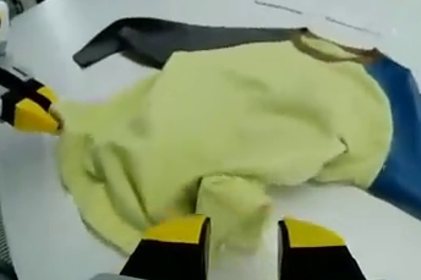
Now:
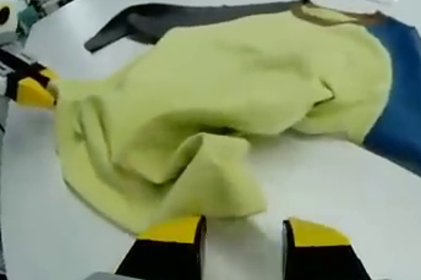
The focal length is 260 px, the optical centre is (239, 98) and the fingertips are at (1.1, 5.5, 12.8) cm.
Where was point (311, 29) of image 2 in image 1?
[313, 65]
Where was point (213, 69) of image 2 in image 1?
[225, 108]
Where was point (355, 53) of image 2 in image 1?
[357, 96]
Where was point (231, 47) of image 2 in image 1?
[239, 81]
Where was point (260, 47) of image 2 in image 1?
[266, 83]
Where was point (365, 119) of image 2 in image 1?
[370, 166]
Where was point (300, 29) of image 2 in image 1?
[303, 65]
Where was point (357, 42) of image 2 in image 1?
[358, 83]
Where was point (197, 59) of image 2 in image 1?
[207, 94]
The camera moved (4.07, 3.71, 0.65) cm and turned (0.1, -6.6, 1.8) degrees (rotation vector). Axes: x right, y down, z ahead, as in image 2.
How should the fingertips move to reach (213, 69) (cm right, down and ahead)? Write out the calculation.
In image 1: (225, 108)
Lens distortion: small
Corrected for the turn = (225, 108) rotated by (-0.1, 6.6, -1.8) degrees = (255, 108)
Disparity in x = 255 − 213 = 42 px
Pixels from centre = 255 − 239 = 16 px
Depth = (focal length × move right − pixels from centre × move ahead) / disparity = (260 × 4.07 − 16 × 0.65) / 42 = (1058.2 − 10.4) / 42 = 1047.8 / 42 = 24.9 cm
Right of the camera = (x − centre x) × depth / focal length = (213 − 239) × 24.9 / 260 = -2.5 cm
Down from the camera = (y − centre y) × depth / focal length = (69 − 98) × 24.9 / 260 = -2.8 cm
Offset = (right, down, depth) − fingertips = (-2.5, -2.8, 24.9) − (1.1, 5.5, 12.8) = (-3.6, -8.3, 12.1) cm
Between the fingers? no
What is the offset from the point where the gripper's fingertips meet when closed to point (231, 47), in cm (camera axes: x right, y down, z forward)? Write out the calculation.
In image 1: (239, 81)
Lens distortion: small
Corrected for the turn = (239, 81) rotated by (-0.1, 6.6, -1.8) degrees = (269, 81)
Disparity in x = 269 − 231 = 38 px
Pixels from centre = 269 − 239 = 30 px
Depth = (focal length × move right − pixels from centre × move ahead) / disparity = (260 × 4.07 − 30 × 0.65) / 38 = (1058.2 − 19.5) / 38 = 1038.7 / 38 = 27.3 cm
Right of the camera = (x − centre x) × depth / focal length = (231 − 239) × 27.3 / 260 = -0.8 cm
Down from the camera = (y − centre y) × depth / focal length = (47 − 98) × 27.3 / 260 = -5.4 cm
Offset = (right, down, depth) − fingertips = (-0.8, -5.4, 27.3) − (1.1, 5.5, 12.8) = (-1.9, -10.9, 14.5) cm
Between the fingers? no
